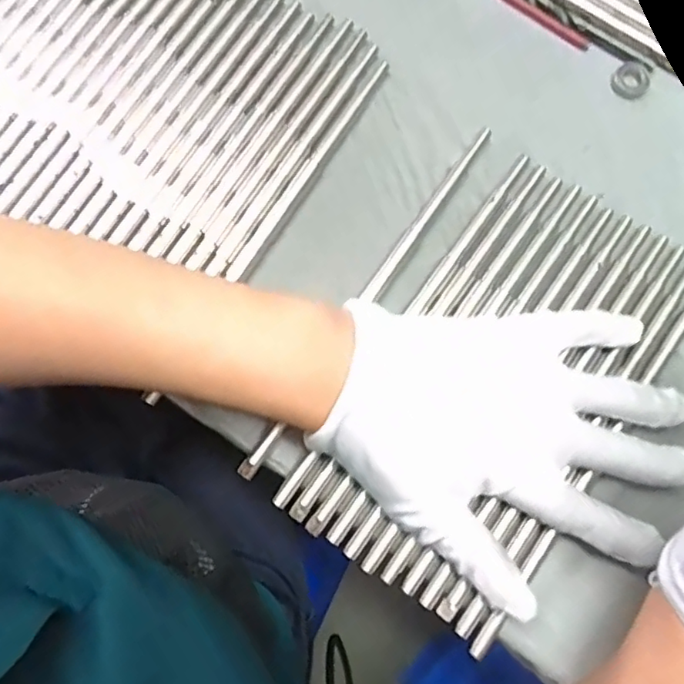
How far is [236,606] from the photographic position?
13.66 inches

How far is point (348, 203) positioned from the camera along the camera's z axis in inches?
11.60

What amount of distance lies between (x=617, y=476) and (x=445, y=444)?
0.085m

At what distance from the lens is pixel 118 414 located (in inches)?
15.49

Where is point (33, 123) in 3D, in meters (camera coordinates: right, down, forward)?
(-0.160, -0.113, 0.296)

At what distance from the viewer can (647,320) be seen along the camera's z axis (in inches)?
11.08

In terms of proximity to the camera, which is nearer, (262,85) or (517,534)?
(517,534)

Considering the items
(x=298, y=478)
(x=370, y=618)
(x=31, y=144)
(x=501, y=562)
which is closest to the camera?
(x=501, y=562)

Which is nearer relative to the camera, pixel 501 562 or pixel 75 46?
pixel 501 562

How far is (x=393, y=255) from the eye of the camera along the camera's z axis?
28.7 centimetres

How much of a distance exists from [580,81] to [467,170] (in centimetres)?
8.3

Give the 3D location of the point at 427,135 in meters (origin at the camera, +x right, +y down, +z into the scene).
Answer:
(0.046, -0.109, 0.302)

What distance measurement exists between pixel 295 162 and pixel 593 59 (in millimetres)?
173

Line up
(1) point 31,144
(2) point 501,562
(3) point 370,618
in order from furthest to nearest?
1. (3) point 370,618
2. (1) point 31,144
3. (2) point 501,562

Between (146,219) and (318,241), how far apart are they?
8.8 centimetres

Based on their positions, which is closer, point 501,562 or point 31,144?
point 501,562

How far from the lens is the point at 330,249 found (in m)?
0.290

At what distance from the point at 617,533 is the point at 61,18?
0.380 meters

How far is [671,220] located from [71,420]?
0.382 metres

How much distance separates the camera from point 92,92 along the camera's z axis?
301 mm

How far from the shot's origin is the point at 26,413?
0.384 meters

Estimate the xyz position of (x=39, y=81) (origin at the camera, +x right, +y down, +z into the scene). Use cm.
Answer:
(-16.0, -13.8, 30.2)

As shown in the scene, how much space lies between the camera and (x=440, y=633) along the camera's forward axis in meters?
0.883
